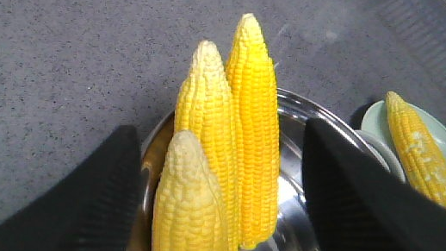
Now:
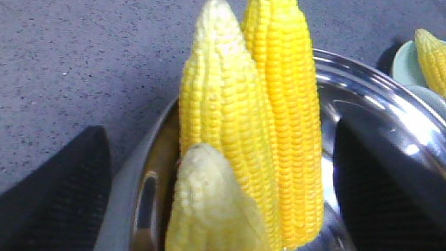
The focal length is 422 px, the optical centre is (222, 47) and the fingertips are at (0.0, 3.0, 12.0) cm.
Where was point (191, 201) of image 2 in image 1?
[175, 164]
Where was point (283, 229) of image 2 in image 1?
[242, 224]
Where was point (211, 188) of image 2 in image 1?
[188, 156]
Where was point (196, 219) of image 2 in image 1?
[177, 177]
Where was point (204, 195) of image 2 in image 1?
[183, 161]
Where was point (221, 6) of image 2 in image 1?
[210, 46]
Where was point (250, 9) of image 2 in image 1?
[233, 51]
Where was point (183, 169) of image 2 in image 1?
[172, 143]
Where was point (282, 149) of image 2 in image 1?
[247, 158]
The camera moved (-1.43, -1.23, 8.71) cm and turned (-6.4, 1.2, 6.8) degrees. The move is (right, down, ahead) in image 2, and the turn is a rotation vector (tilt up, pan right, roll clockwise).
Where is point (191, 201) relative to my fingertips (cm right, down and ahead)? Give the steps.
Same point in image 1: (175, 164)
Lens distortion: small
Corrected for the turn = (175, 164) rotated by (6.4, -1.2, -6.8) degrees = (178, 120)
Disparity in y = 120 - 201 = -81 px
Pixels from centre = 120 - 47 = 73 px
Depth = (focal length * move down - pixels from centre * move ahead) / disparity = (422 * (-1.23) - 73 * 8.71) / (-81) = (-519.06 - 635.83) / (-81) = -1154.89 / (-81) = 14.3 cm
Right of the camera = (x - centre x) * depth / focal length = (191 - 222) * 14.3 / 422 = -1.1 cm
Down from the camera = (y - centre y) * depth / focal length = (201 - 47) * 14.3 / 422 = 5.2 cm
Offset = (right, down, depth) - fingertips = (-1.1, 5.2, 14.3) - (0.0, 3.0, 12.0) = (-1.1, 2.2, 2.3) cm
Between the fingers? no
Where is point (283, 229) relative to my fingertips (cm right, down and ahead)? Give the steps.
Same point in image 1: (242, 224)
Lens distortion: small
Corrected for the turn = (242, 224) rotated by (6.4, -1.2, -6.8) degrees = (250, 168)
Disparity in y = 168 - 229 = -61 px
Pixels from centre = 168 - 47 = 121 px
Depth = (focal length * move down - pixels from centre * move ahead) / disparity = (422 * (-1.23) - 121 * 8.71) / (-61) = (-519.06 - 1053.91) / (-61) = -1572.97 / (-61) = 25.8 cm
Right of the camera: about 3.7 cm
Down from the camera: about 10.9 cm
Offset = (right, down, depth) - fingertips = (3.7, 10.9, 25.8) - (0.0, 3.0, 12.0) = (3.7, 7.9, 13.8) cm
Between the fingers? no
